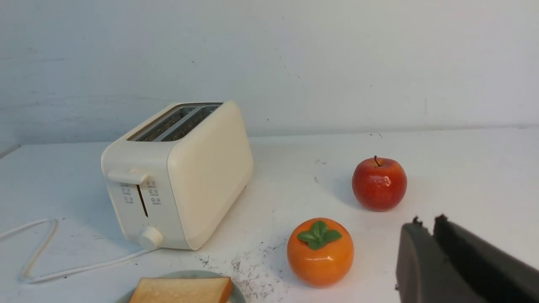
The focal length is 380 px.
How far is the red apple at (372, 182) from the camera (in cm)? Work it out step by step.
True size ≈ 8.0 cm
Edges: (352, 178), (406, 189)
Apparent size = √((406 − 352)² + (189 − 178)²) = 55 px
Depth = focal length × true size ÷ apparent size = 380 × 8.0 ÷ 55 = 55.3 cm
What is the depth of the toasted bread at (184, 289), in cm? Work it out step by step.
True size ≈ 12.0 cm
Edges: (135, 289), (232, 289)
Apparent size = 232 − 135 = 97 px
Depth = focal length × true size ÷ apparent size = 380 × 12.0 ÷ 97 = 47.0 cm
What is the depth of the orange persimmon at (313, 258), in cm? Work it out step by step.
True size ≈ 8.3 cm
Edges: (296, 276), (344, 228)
Apparent size = √((344 − 296)² + (276 − 228)²) = 68 px
Depth = focal length × true size ÷ apparent size = 380 × 8.3 ÷ 68 = 46.4 cm
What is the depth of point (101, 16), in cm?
85.3
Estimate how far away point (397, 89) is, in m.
0.792
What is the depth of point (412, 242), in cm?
9.6
